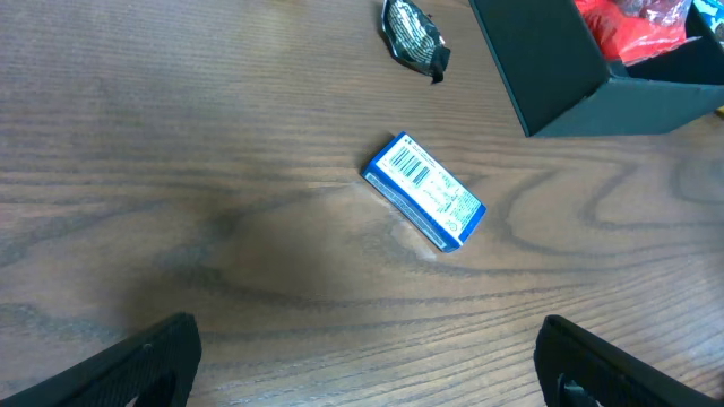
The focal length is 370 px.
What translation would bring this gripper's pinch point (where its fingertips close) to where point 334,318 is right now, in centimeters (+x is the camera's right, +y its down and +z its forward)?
(-1.6, 2.9, 10.7)

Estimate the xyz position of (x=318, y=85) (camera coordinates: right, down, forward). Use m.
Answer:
(-0.033, -0.084, 0.259)

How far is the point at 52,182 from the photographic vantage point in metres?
0.180

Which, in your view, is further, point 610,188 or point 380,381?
point 610,188

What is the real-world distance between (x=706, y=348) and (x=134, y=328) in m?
0.408

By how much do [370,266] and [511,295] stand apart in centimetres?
10.3

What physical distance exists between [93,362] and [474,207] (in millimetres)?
210

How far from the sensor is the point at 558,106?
0.290 metres

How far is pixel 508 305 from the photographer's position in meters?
0.245

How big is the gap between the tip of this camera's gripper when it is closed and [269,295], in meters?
0.113

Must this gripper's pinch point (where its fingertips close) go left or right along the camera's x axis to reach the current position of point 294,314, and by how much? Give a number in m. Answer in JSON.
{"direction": "left", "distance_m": 0.037}

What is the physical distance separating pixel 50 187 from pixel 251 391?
14.1 cm

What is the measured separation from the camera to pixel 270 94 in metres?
0.242

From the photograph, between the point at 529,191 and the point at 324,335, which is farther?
the point at 529,191

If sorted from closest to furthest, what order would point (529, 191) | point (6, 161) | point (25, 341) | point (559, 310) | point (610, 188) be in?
point (25, 341) → point (6, 161) → point (559, 310) → point (529, 191) → point (610, 188)

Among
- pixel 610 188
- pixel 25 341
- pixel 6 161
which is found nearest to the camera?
pixel 25 341

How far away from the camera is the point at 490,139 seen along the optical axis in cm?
29.9

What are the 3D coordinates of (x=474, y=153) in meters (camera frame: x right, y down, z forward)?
(0.085, -0.040, 0.287)

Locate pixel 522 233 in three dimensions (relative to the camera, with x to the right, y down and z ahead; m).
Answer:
(0.117, 0.022, 0.273)

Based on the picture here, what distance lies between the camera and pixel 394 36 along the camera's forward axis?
28.8 centimetres

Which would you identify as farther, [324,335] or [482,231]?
[482,231]

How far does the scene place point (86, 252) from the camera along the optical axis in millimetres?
174

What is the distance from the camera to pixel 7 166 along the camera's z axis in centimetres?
17.6

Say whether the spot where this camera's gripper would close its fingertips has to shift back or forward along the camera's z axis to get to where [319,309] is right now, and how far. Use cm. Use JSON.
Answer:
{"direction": "forward", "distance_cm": 10.6}

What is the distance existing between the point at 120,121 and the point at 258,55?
0.097 metres

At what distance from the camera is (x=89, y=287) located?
0.169 metres

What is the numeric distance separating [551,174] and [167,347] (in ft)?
1.013
